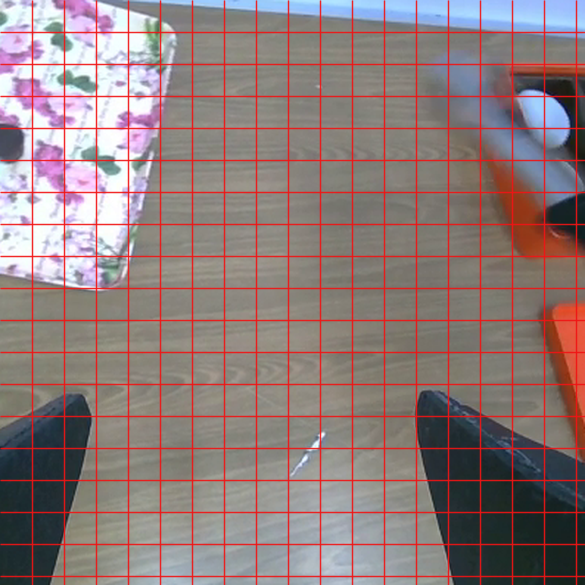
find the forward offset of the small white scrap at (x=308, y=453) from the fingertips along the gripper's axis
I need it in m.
0.148 m
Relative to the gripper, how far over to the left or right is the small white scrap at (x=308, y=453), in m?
right by 0.045 m
